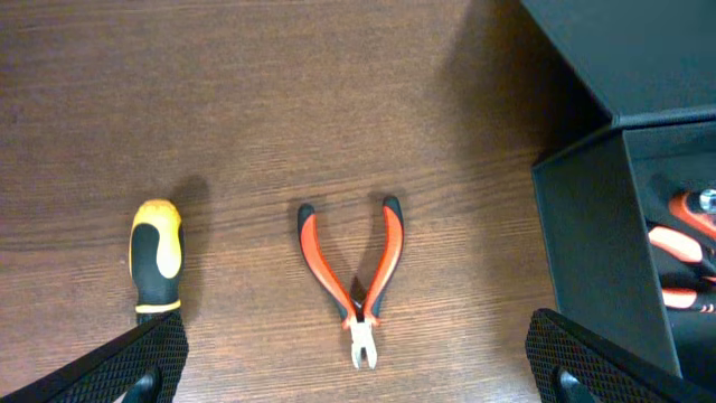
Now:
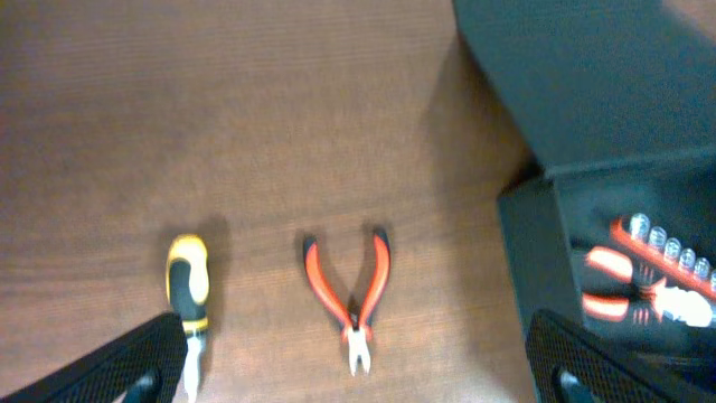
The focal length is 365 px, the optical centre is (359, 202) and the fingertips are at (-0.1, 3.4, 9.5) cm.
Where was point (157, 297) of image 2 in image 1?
[120, 273]
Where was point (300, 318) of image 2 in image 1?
[293, 302]
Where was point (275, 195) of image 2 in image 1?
[266, 153]
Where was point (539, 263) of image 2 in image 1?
[590, 241]
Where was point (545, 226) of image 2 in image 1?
[607, 189]
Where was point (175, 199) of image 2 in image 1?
[145, 157]
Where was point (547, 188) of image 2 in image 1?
[614, 139]
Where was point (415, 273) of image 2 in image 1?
[433, 253]
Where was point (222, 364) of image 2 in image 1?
[197, 355]
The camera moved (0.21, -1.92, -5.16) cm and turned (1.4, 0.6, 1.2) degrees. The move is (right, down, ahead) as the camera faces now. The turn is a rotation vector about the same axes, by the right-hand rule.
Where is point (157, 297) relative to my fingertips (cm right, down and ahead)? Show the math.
Same point in image 1: (120, 273)
Lens distortion: small
With the camera's turn undone = (120, 273) rotated by (-1.4, -0.6, -1.2) degrees = (115, 288)
Parallax in x = 115 - 157 = -42 px
Pixels from centre = 115 - 359 = -244 px
Depth = (focal length * move right - pixels from centre * move ahead) / parallax = (365 * 0.21 - (-244) * (-5.16)) / (-42) = (76.65 - 1259.04) / (-42) = -1182.39 / (-42) = 28.2 cm
Right of the camera ≈ -15.8 cm
Down from the camera ≈ 7.4 cm
Offset = (right, down, depth) - fingertips = (-15.8, 7.4, 28.2) - (-0.1, 3.4, 9.5) = (-15.7, 4.0, 18.7) cm
Between the fingers? no
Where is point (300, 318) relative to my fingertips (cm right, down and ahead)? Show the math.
Same point in image 1: (293, 302)
Lens distortion: small
With the camera's turn undone = (293, 302) rotated by (-1.4, -0.6, -1.2) degrees = (291, 313)
Parallax in x = 291 - 300 = -9 px, too small to triangulate
Depth ≈ 28.6 cm
Right of the camera = (x - centre x) * depth / focal length = (300 - 359) * 28.6 / 365 = -4.6 cm
Down from the camera = (y - centre y) * depth / focal length = (318 - 202) * 28.6 / 365 = 9.1 cm
Offset = (right, down, depth) - fingertips = (-4.6, 9.1, 28.6) - (-0.1, 3.4, 9.5) = (-4.5, 5.7, 19.1) cm
Between the fingers? no
